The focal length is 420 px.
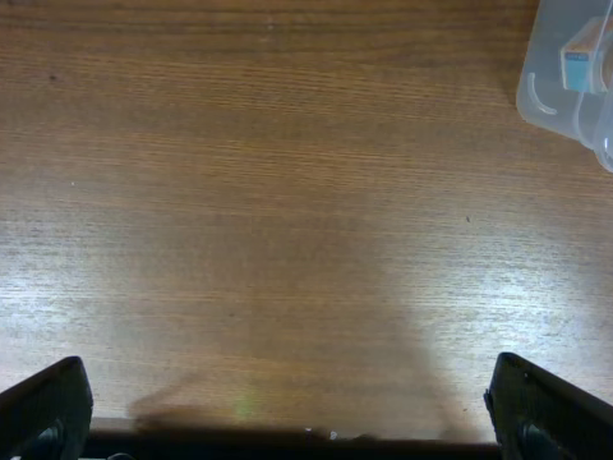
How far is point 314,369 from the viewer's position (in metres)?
0.334

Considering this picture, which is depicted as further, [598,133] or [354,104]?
[354,104]

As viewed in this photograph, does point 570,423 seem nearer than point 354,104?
Yes

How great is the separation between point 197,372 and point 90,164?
17.9 centimetres

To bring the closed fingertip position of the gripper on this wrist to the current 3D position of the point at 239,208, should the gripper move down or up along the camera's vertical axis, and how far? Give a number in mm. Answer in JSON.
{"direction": "up", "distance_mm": 48}

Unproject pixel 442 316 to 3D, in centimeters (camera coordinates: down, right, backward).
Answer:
(6.6, 10.4, -31.9)

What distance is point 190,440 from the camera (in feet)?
1.178

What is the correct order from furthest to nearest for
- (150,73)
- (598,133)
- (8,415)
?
(150,73), (598,133), (8,415)

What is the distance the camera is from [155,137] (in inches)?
10.24

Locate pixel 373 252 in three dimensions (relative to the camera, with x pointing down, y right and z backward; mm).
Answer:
(16, 47, -296)

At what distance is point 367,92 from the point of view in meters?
0.255

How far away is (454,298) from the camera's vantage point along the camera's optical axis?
313 mm

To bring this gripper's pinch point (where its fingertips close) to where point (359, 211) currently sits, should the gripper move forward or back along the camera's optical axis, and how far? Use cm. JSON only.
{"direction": "forward", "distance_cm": 18.9}

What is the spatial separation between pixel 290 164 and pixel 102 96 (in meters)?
0.123

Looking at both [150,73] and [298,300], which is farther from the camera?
[298,300]

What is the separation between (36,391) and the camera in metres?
0.074

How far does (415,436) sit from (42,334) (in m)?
0.322

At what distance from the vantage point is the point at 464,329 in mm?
324

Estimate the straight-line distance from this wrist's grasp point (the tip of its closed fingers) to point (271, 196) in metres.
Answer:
0.192

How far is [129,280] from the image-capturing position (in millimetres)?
298

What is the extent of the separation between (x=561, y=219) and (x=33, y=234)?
1.207 feet

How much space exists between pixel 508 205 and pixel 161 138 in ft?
0.772

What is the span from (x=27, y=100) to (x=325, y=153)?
187mm

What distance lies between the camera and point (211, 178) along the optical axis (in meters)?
0.272

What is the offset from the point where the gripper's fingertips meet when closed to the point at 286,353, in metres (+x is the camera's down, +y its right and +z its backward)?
(0.063, -0.012, -0.232)

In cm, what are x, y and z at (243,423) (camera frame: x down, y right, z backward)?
(16.7, -5.5, -35.4)

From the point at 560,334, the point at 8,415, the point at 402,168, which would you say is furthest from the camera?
the point at 560,334
